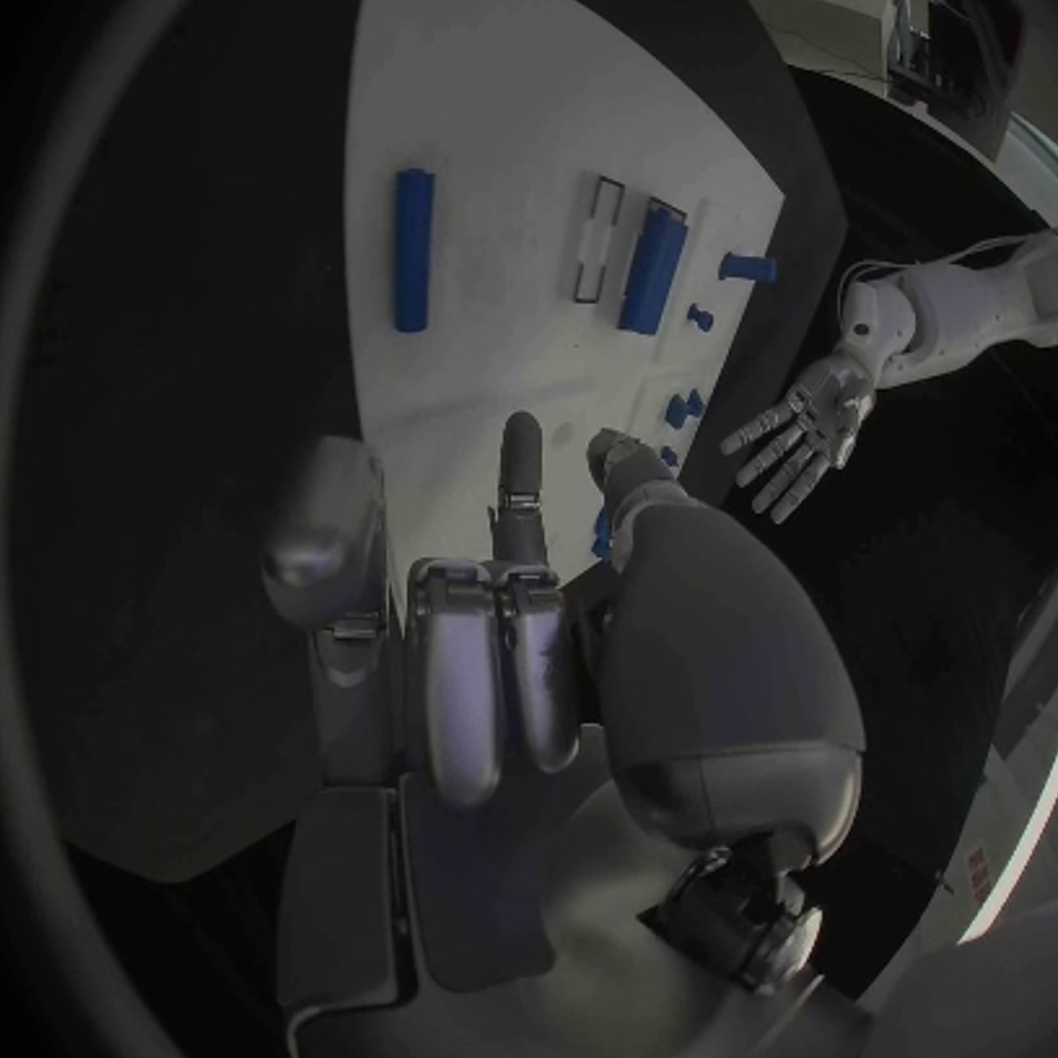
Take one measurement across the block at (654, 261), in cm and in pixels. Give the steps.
Actual size ≈ 6.1 cm
Endpoints: (636, 330), (670, 208)
Size in pixels = √((670 − 636)² + (330 − 208)²) = 127 px
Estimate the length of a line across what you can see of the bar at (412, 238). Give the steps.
Actual size ≈ 5.0 cm
Endpoints: (410, 333), (415, 170)
Size in pixels = √((415 − 410)² + (333 − 170)²) = 163 px
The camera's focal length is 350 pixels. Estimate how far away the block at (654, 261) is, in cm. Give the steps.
Depth = focal length × actual size / size in pixels = 350 × 6.1 / 127 = 16.8 cm
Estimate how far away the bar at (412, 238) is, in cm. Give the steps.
Depth = focal length × actual size / size in pixels = 350 × 5.0 / 163 = 10.7 cm
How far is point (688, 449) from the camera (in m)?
0.430
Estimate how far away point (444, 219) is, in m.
0.115
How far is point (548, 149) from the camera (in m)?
0.123
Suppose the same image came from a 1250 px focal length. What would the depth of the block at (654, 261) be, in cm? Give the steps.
Depth = focal length × actual size / size in pixels = 1250 × 6.1 / 127 = 60.0 cm
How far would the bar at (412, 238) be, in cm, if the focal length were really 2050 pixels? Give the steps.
Depth = focal length × actual size / size in pixels = 2050 × 5.0 / 163 = 62.9 cm
